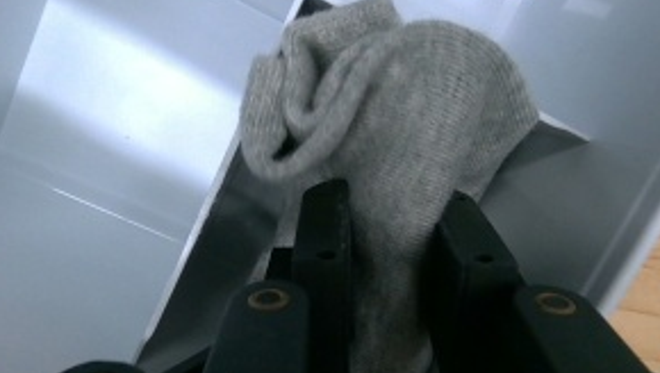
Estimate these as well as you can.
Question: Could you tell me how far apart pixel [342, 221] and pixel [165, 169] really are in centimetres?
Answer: 7.8

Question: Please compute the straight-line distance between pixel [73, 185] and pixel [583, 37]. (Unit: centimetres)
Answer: 13.5

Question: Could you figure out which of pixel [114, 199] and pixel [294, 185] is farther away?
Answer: pixel [114, 199]

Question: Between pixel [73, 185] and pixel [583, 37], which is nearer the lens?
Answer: pixel [583, 37]

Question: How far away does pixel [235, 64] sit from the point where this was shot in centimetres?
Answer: 13.7

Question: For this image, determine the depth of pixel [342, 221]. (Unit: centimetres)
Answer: 8.0

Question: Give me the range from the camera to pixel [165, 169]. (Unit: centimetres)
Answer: 14.1

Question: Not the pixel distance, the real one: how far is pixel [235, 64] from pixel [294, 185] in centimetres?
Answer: 5.4

